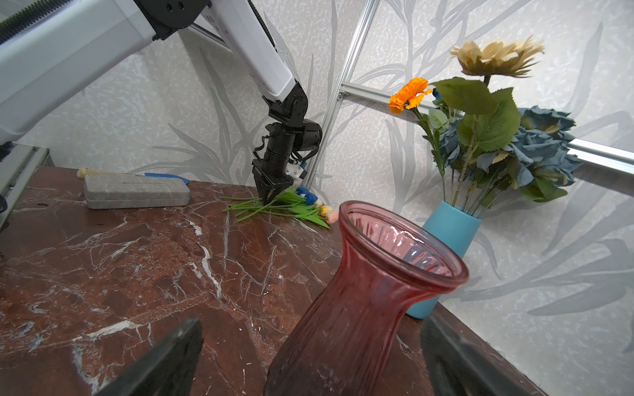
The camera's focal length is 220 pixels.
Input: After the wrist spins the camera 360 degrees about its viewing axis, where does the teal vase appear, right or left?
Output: Right.
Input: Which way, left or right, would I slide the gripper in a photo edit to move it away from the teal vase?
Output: Left.
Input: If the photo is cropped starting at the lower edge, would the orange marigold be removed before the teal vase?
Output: No.
